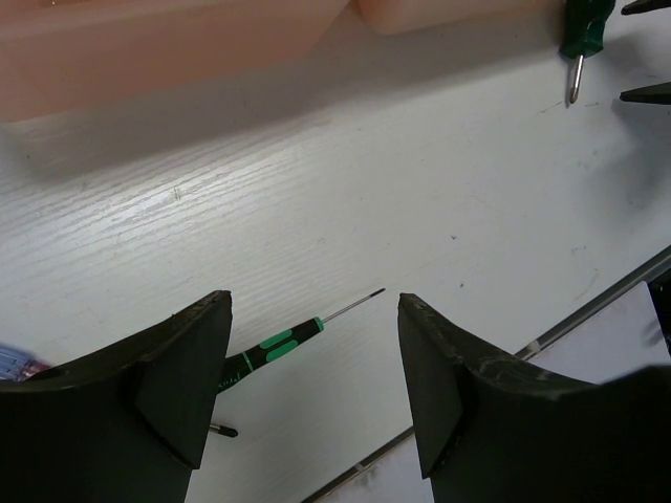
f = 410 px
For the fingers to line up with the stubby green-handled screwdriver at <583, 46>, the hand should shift 20.4cm to the right.
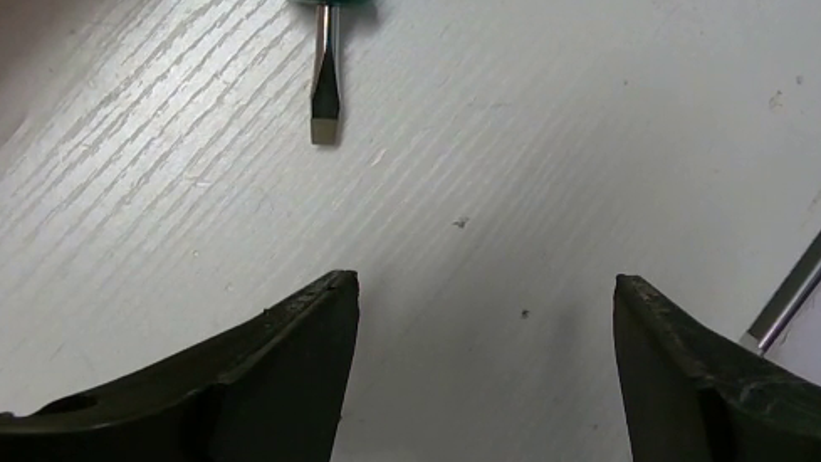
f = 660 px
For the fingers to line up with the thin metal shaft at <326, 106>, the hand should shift 4.4cm to the left.
